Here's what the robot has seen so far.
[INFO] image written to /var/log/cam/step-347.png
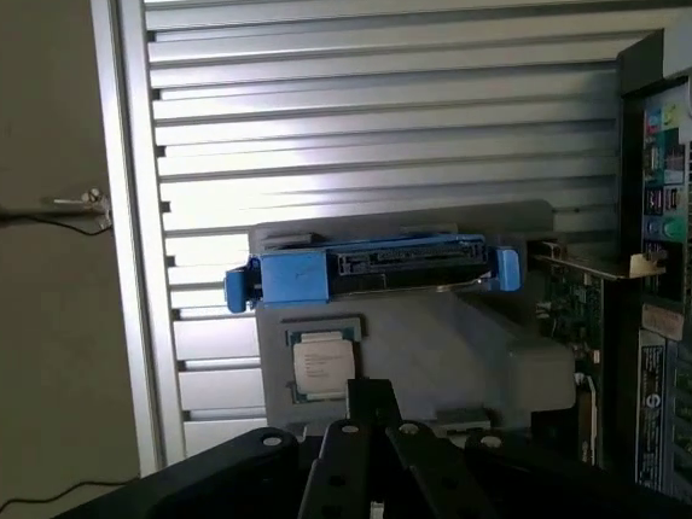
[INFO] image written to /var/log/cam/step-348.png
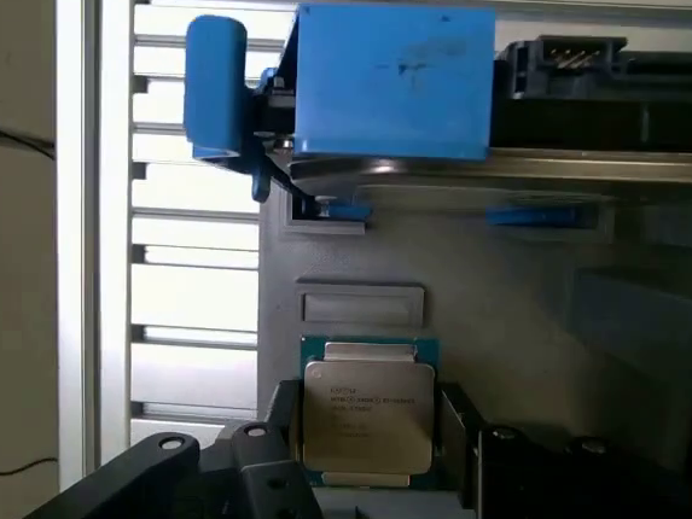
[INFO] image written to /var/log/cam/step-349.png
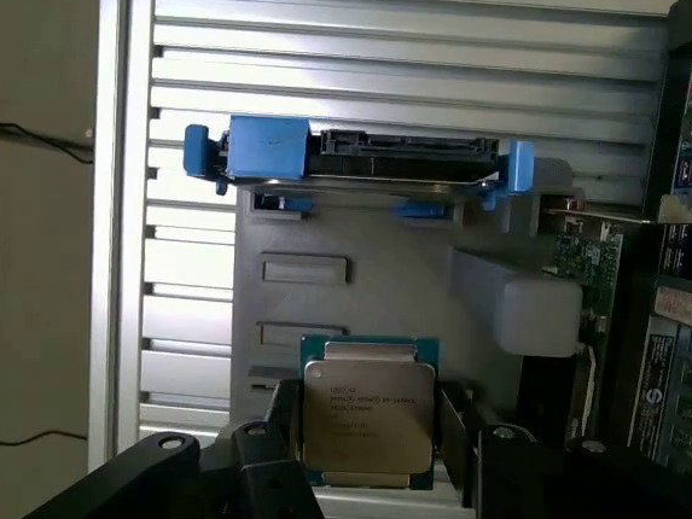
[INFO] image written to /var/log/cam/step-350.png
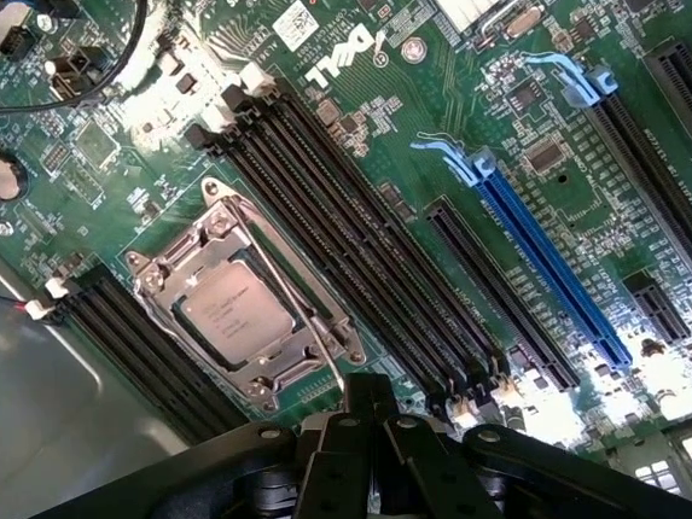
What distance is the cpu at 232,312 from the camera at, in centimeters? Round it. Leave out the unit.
21

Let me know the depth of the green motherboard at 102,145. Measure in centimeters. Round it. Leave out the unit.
20

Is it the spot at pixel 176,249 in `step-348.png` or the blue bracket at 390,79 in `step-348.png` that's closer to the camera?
blue bracket at 390,79 in `step-348.png`

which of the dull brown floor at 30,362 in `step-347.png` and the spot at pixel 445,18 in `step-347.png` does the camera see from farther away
dull brown floor at 30,362 in `step-347.png`

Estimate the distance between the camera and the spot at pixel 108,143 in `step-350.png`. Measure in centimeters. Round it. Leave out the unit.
20

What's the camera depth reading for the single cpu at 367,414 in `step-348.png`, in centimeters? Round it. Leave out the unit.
14

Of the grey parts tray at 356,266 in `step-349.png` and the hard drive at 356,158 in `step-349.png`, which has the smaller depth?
hard drive

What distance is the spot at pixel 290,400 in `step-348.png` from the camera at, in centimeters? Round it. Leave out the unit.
13

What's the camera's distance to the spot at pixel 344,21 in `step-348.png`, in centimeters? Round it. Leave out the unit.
6

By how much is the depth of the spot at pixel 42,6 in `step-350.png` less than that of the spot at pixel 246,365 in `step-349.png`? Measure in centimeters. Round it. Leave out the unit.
15

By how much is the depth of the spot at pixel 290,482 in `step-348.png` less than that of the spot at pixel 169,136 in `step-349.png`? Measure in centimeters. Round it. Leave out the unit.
22

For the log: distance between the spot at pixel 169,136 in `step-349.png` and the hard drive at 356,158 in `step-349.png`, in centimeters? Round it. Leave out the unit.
20

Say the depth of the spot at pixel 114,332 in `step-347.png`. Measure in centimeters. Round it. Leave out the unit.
115

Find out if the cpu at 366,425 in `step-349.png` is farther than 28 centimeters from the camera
No

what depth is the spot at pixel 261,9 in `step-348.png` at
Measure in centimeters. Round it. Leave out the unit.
21

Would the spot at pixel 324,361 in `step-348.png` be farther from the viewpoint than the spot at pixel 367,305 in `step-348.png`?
No

